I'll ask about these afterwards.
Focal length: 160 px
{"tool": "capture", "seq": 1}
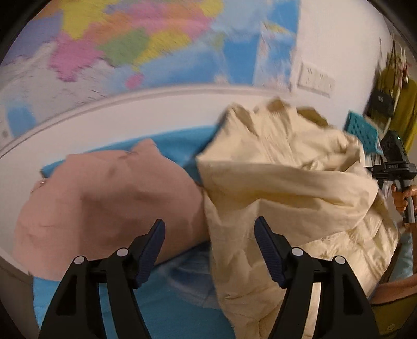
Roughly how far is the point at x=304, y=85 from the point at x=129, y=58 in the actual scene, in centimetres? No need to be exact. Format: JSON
{"estimate_cm": 51}
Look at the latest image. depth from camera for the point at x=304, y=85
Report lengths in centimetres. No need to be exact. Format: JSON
{"estimate_cm": 40}
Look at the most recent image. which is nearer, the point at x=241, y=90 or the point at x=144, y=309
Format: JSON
{"estimate": "point at x=144, y=309"}
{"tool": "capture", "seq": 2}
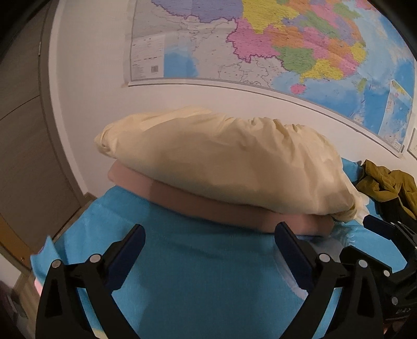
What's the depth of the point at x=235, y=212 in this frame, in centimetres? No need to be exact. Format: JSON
{"estimate_cm": 20}
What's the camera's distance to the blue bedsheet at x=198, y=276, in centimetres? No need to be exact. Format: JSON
{"estimate_cm": 15}
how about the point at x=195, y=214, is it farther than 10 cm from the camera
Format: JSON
{"estimate": true}
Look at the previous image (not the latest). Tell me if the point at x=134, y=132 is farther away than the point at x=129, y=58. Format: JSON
{"estimate": true}
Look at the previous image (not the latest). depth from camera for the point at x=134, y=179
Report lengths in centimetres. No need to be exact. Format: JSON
{"estimate_cm": 23}
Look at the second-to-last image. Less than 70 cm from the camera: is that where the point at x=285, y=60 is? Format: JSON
{"estimate": true}
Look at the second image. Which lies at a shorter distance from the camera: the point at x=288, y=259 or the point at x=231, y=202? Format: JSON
{"estimate": "point at x=288, y=259"}
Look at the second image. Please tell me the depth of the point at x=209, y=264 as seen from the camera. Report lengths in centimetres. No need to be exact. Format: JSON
{"estimate_cm": 17}
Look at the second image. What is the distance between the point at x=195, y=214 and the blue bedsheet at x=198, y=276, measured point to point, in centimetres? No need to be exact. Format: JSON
{"estimate_cm": 8}
